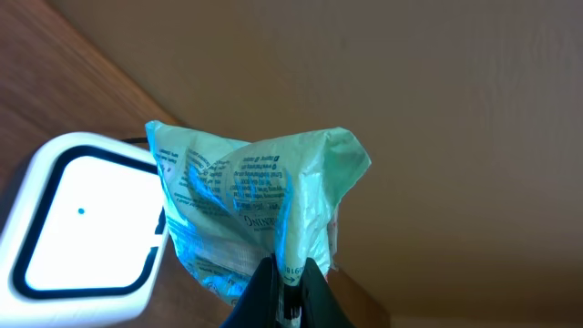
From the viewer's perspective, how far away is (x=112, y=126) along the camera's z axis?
0.901ft

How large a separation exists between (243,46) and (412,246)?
15.14 inches

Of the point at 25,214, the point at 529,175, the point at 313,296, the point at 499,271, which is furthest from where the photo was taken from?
the point at 499,271

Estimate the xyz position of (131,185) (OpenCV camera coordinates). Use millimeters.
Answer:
(-101, 14, 189)

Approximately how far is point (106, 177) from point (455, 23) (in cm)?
24.8

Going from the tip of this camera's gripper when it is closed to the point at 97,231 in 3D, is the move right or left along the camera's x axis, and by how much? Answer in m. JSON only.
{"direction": "left", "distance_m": 0.114}

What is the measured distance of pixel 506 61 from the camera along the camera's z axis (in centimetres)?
21.1

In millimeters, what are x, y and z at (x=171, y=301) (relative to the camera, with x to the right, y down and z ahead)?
(-113, 133, 283)

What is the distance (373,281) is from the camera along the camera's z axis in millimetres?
604

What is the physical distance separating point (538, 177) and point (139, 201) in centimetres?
35.7

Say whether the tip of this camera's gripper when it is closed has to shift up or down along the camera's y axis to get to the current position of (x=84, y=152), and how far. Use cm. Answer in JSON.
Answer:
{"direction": "up", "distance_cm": 4.1}

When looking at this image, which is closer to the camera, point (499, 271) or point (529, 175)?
point (529, 175)

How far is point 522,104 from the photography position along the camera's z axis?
0.23 m

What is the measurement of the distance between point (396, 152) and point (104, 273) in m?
0.27

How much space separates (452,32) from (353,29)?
2.67 inches

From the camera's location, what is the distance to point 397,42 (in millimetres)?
218

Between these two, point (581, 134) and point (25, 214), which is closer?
point (25, 214)

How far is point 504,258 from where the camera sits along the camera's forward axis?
0.42m

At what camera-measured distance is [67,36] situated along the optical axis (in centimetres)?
25.9

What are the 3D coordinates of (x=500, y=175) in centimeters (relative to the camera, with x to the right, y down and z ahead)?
(21.6, 1.2, 29.8)

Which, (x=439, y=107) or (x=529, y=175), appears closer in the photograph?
(x=439, y=107)

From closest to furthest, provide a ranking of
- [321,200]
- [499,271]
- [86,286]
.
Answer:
1. [321,200]
2. [86,286]
3. [499,271]

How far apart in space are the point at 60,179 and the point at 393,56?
0.768 feet

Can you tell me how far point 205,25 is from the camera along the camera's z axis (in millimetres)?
241

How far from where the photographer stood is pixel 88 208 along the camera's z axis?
17.1cm

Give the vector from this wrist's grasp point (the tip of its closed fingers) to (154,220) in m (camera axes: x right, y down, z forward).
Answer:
(-0.091, 0.004, 0.106)

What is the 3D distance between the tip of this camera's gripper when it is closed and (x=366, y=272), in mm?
538
